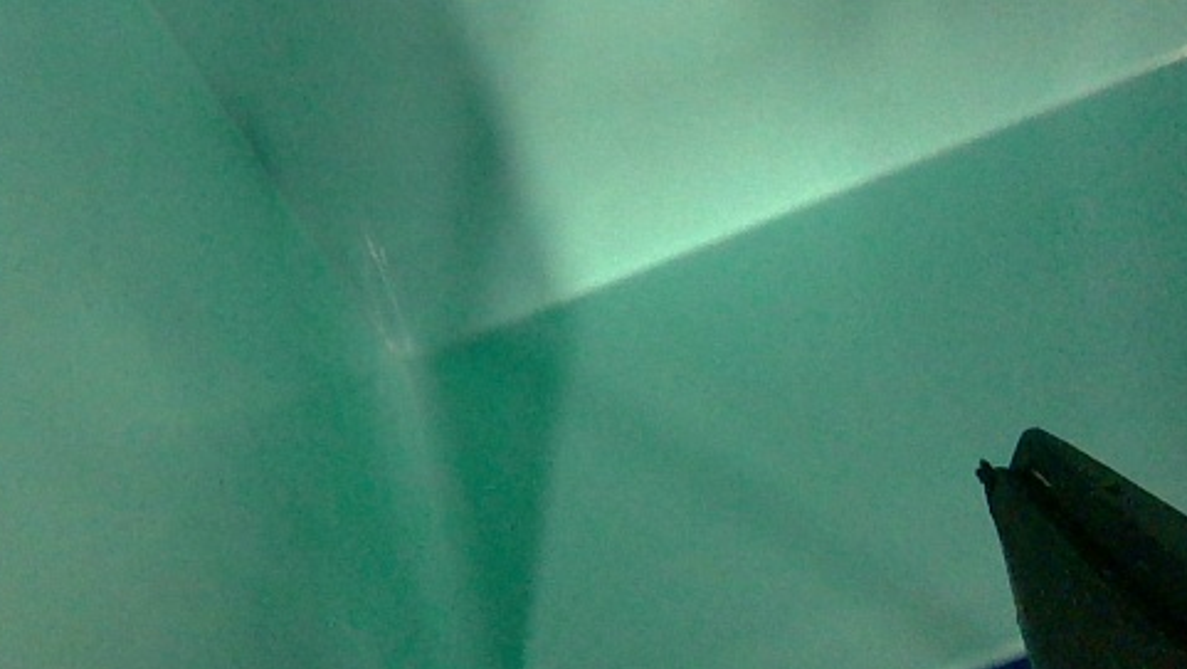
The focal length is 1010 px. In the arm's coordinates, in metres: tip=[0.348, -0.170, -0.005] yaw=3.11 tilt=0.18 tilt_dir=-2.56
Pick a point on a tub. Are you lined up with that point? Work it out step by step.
Tub: pixel (425, 134)
Going straight down, the gripper lands at: (461, 148)
Gap right in the picture: about -0.007 m
Gap up in the picture: about 0.004 m
Picture right, in the arm's axes = (cos(yaw), sin(yaw)) = (cos(3.11), sin(3.11)) = (-1.000, 0.032)
Picture up, in the arm's axes = (-sin(yaw), cos(yaw)) = (-0.032, -1.000)
Move = gap right * picture right + gap up * picture up = -0.007 * (-1.000, 0.032) + 0.004 * (-0.032, -1.000) = (0.007, -0.004) m
Goal = tip + move = (0.348, -0.170) + (0.007, -0.004) = (0.355, -0.174) m
Distance to move = sqrt(0.007^2 + (-0.004)^2) = 0.008 m
Lined up (within 0.02 m)? 0.008 < 0.02, so yes
